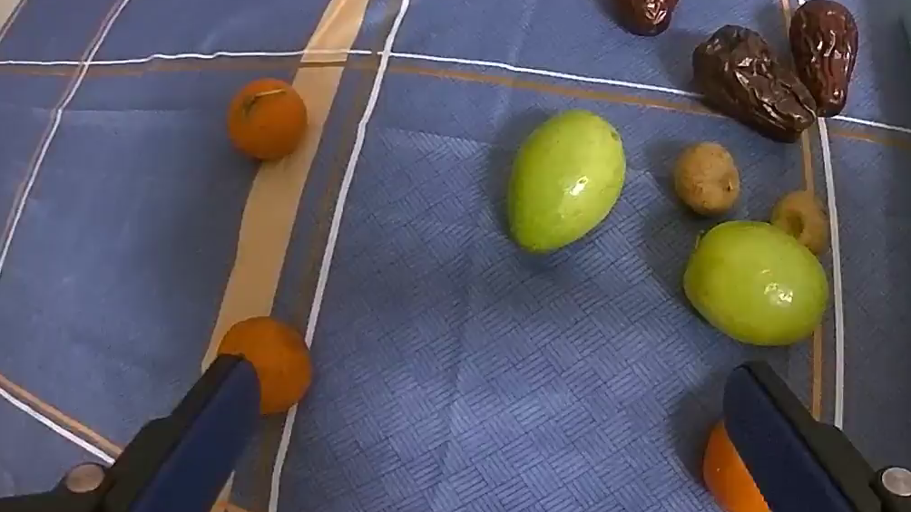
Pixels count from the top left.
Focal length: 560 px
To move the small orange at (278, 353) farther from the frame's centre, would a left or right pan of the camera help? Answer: Right
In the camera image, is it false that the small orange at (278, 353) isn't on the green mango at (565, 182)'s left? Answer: Yes
